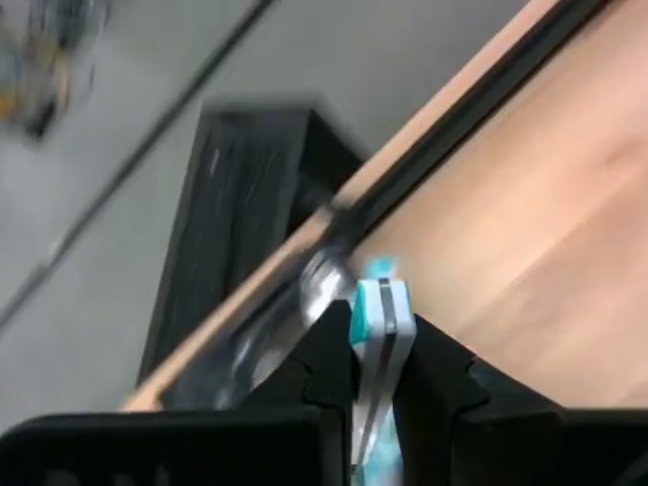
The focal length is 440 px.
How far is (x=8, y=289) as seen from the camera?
194.4 centimetres

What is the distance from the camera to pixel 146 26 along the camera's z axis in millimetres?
1904

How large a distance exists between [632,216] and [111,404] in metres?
1.67

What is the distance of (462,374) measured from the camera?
68 mm

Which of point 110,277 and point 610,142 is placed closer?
point 610,142

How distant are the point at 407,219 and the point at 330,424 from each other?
28.1 centimetres

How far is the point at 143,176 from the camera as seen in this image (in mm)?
1703

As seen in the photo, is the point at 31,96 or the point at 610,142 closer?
the point at 610,142

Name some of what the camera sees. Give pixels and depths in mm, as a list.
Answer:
- short teal length (375,300): 88 mm

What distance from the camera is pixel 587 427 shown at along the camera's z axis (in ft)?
0.12

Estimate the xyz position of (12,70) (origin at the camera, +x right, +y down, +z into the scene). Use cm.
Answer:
(-155.0, -85.7, 218.5)

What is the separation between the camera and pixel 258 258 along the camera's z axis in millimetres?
677

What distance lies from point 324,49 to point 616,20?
4.173 feet

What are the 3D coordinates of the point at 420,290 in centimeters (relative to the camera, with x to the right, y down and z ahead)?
(6.8, 3.4, 30.5)

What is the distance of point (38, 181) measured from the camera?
6.639 feet

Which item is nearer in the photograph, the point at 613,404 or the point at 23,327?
the point at 613,404

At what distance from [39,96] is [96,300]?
1129 millimetres

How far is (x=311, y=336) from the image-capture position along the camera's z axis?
0.278ft
